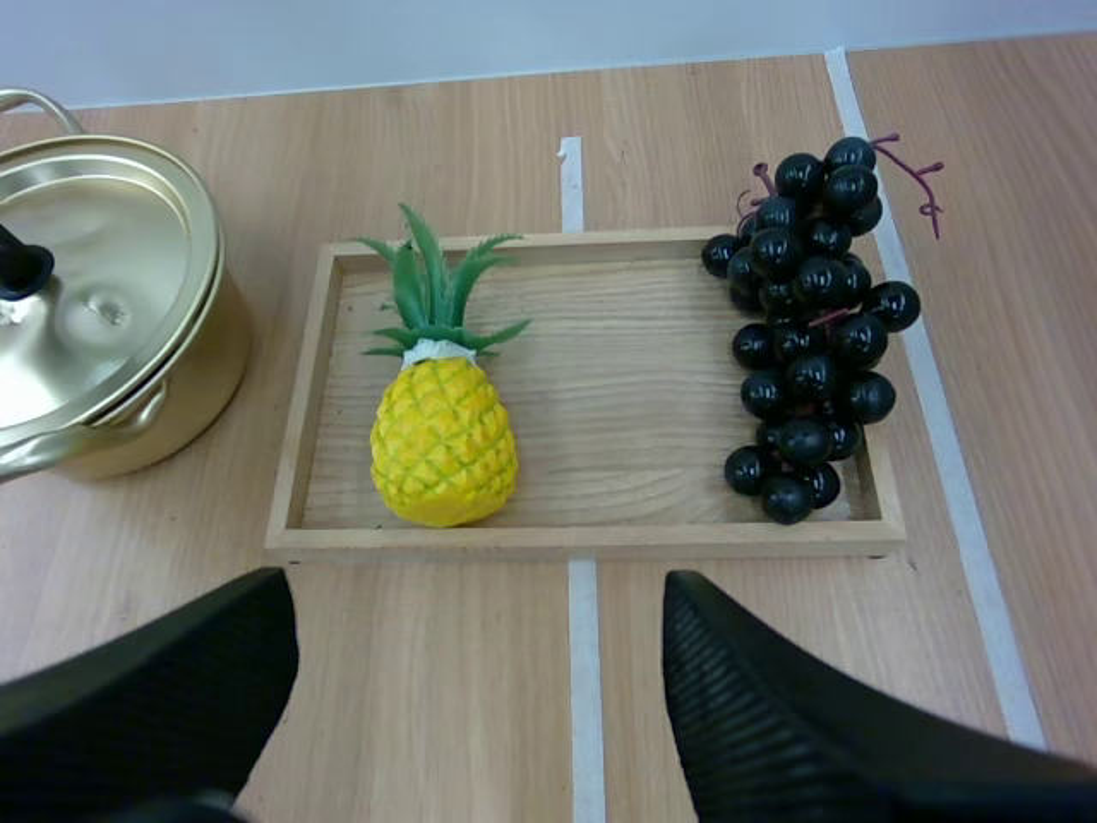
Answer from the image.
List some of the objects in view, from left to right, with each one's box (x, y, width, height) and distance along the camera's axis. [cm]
1. gold metal pot: [0, 89, 250, 395]; 27.2 cm
2. wooden tray: [267, 228, 638, 334]; 31.5 cm
3. yellow toy pineapple: [360, 204, 170, 324]; 24.6 cm
4. black grape bunch: [701, 134, 242, 391]; 26.2 cm

